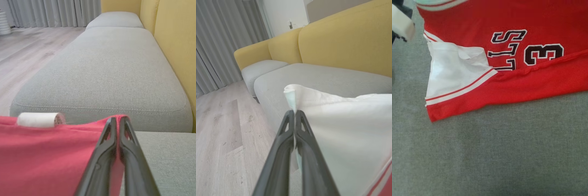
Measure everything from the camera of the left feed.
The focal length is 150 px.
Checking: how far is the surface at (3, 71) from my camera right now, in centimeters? 150.4 cm
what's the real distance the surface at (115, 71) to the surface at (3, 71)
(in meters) 1.375 m
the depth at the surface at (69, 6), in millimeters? 3084 mm
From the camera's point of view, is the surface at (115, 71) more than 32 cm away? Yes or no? yes
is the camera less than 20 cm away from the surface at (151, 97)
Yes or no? no
